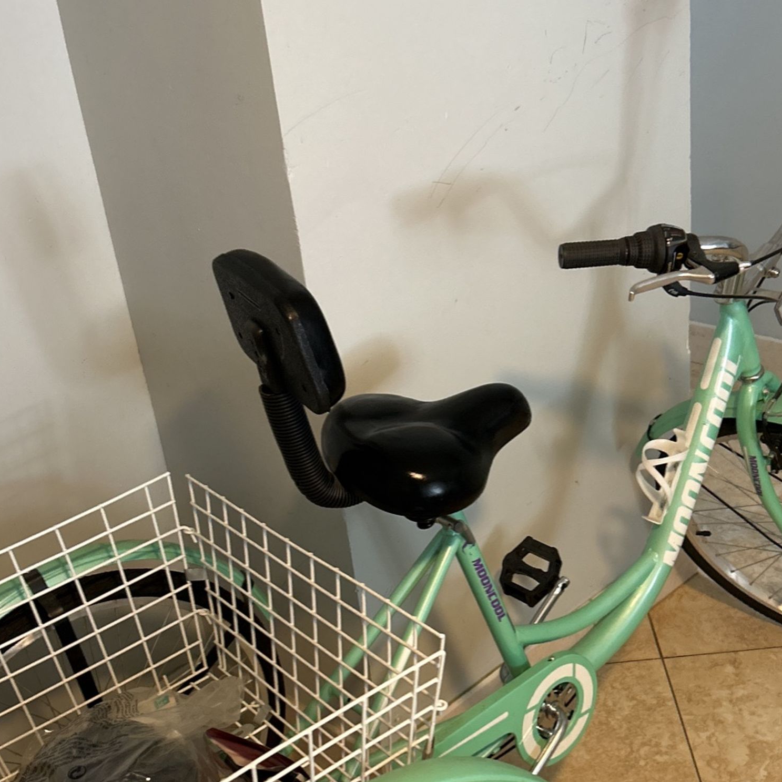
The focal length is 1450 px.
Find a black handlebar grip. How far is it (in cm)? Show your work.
Location: (618, 252)
Endpoints: (557, 256), (666, 247)
Apparent span = √((666 - 557)² + (256 - 247)²) = 109 px
Physical span ≈ 12.8 cm
Depth = focal length × physical span / apparent span = 1450 × 12.8 / 109 = 170.3 cm
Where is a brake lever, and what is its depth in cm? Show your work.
Location: (672, 280)
Endpoints: (628, 291), (714, 274)
Apparent span = √((714 - 628)² + (291 - 274)²) = 88 px
Physical span ≈ 10.5 cm
Depth = focal length × physical span / apparent span = 1450 × 10.5 / 88 = 173.0 cm
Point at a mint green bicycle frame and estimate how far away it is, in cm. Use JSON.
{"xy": [666, 536], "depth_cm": 193.0}
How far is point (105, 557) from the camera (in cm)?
173.2
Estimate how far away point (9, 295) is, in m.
1.890
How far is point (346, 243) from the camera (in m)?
1.745
